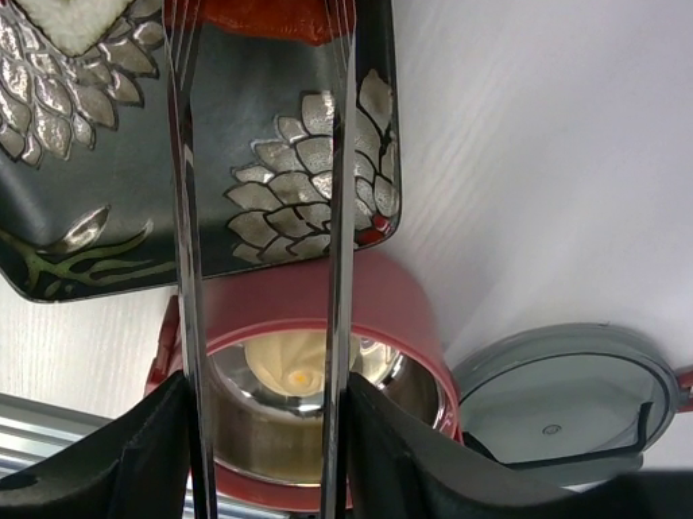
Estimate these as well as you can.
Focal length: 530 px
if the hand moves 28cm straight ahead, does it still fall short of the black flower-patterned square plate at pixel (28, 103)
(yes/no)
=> no
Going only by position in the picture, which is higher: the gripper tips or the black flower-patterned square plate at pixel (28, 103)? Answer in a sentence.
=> In the picture, the black flower-patterned square plate at pixel (28, 103) appears higher than the gripper tips.
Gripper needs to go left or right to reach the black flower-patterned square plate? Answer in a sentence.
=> With respect to the fingers, the black flower-patterned square plate is located on the left.
